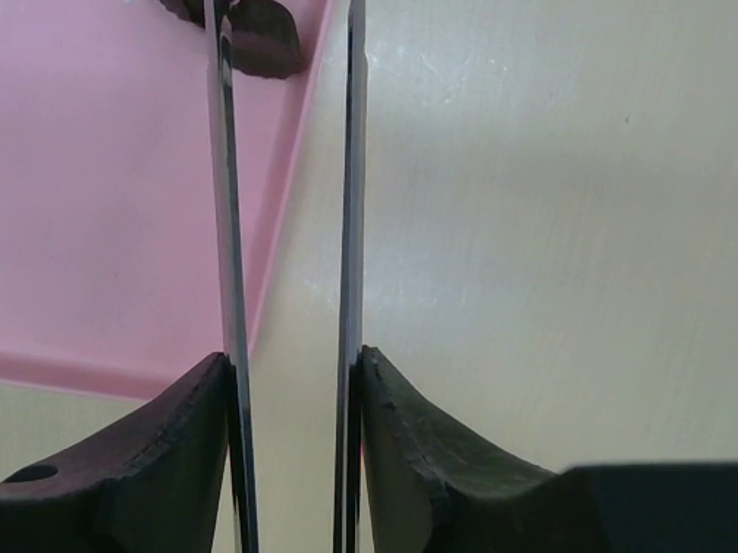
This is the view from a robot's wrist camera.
Operator: How far does the dark chocolate at x=258, y=35 sit from the gripper fingertips?
Robot: Looks like 0.106 meters.
